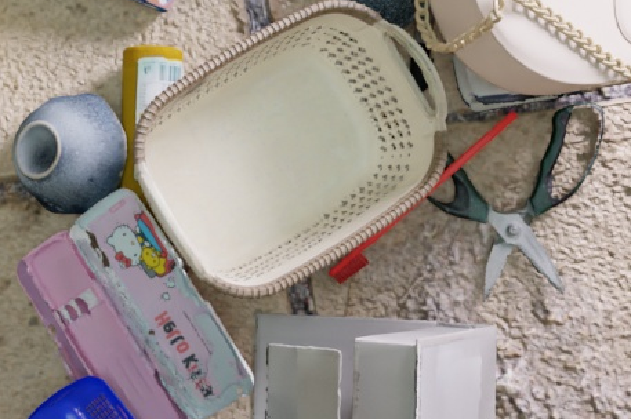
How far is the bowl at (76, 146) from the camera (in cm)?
107.7
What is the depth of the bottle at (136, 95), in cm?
109.3
